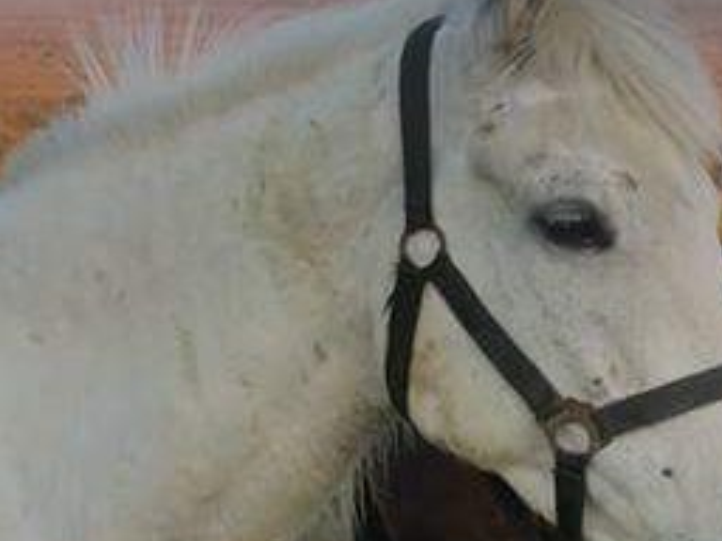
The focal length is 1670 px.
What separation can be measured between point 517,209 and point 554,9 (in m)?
0.23

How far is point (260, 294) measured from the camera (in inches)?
77.8

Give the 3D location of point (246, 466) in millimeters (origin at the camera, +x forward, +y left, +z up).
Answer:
(1989, 128, -228)

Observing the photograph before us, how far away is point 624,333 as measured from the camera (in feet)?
5.76

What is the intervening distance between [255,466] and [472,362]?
1.03 ft

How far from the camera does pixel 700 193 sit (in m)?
1.83

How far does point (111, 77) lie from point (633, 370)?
36.8 inches

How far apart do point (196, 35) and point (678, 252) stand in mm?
838

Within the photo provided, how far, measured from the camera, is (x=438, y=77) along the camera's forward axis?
1.90 m

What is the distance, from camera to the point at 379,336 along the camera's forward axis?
1916 mm

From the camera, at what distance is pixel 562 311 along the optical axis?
1781 mm

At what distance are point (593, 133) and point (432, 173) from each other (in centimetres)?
19

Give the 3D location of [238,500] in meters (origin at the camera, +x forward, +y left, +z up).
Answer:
(1.99, 0.14, -0.27)

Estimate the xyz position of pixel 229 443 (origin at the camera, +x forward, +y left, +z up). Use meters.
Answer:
(1.98, 0.15, -0.20)

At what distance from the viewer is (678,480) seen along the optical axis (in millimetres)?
1700

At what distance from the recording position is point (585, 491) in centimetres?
177

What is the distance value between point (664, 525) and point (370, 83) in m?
0.63

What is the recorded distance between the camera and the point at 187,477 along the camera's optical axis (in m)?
1.98
